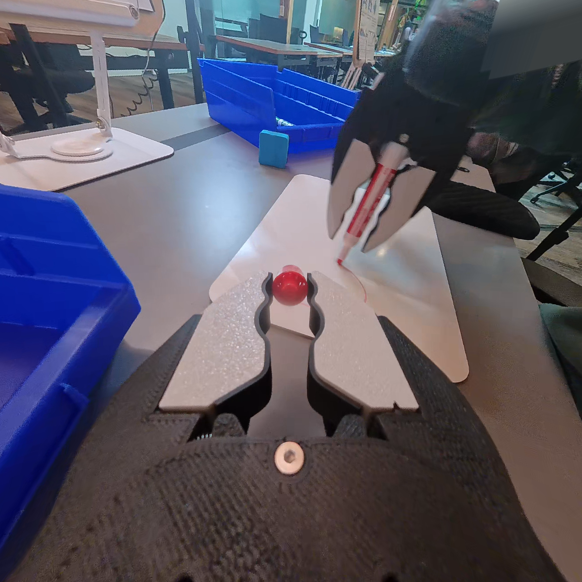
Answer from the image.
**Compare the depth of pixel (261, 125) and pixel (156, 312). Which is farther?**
pixel (261, 125)

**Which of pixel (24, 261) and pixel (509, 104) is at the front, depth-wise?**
pixel (24, 261)

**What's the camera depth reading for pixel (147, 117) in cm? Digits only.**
52.6

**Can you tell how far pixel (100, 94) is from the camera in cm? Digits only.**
37.1

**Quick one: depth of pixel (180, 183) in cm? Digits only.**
35.1

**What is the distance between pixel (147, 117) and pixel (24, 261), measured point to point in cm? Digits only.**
54.9

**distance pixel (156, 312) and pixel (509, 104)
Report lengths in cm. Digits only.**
35.2

